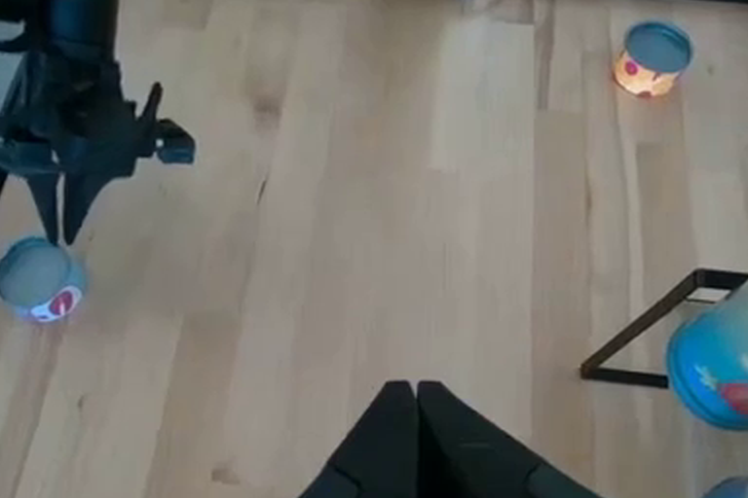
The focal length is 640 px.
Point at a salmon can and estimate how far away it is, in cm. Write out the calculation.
Pixel: (37, 277)
Edge pixels: (8, 249), (70, 311)
Size in pixels = √((70 − 8)² + (311 − 249)²) = 88 px
True size ≈ 6.9 cm
Depth = focal length × true size / size in pixels = 640 × 6.9 / 88 = 50.2 cm
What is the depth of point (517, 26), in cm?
64.2
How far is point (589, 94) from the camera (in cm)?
60.9
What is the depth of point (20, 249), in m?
0.510
